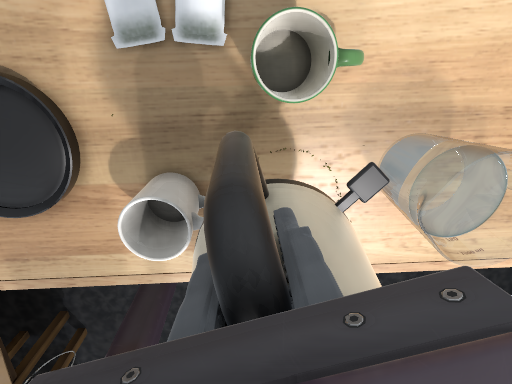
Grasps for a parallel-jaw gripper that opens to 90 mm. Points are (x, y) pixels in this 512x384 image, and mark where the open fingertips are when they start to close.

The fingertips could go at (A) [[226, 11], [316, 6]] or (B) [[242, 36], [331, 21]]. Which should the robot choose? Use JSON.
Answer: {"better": "B", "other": "slips"}

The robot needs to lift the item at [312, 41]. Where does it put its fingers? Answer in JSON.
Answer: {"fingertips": [[289, 1], [325, 91]]}

